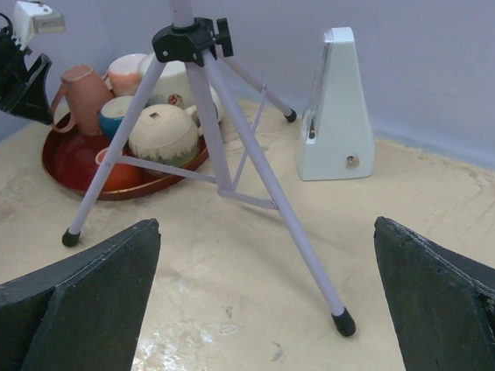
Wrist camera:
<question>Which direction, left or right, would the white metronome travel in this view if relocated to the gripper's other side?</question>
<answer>Left</answer>
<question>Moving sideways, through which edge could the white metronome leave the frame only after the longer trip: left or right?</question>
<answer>Left</answer>
